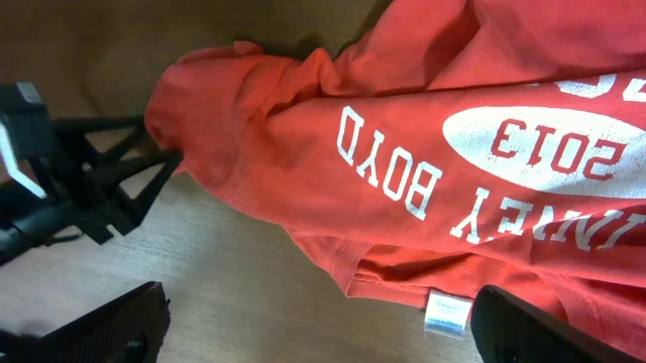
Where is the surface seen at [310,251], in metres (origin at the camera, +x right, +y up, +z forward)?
(-0.009, -0.068, 0.314)

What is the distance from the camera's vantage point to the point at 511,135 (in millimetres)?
232

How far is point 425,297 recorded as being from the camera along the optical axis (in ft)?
0.959

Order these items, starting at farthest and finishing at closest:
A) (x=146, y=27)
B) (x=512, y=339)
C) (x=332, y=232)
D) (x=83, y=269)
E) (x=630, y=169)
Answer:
(x=83, y=269) > (x=146, y=27) > (x=332, y=232) > (x=630, y=169) > (x=512, y=339)

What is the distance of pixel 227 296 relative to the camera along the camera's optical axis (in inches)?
14.03

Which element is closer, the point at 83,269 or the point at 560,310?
the point at 560,310

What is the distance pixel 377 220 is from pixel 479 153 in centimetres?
9.5

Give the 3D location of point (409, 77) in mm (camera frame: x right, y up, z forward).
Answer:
(72, 84, 264)

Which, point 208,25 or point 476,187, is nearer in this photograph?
point 476,187

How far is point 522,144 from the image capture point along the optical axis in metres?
0.231

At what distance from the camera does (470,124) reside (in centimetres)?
24.1

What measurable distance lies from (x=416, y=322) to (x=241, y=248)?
0.606 feet

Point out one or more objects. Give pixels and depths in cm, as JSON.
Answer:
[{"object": "white lettering", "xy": [404, 171], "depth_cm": 26.3}]

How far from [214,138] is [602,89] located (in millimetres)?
307

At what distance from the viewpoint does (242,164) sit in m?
0.304

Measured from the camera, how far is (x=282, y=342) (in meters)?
0.343

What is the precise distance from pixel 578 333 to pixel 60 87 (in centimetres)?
50.7

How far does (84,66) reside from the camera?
37.3 centimetres
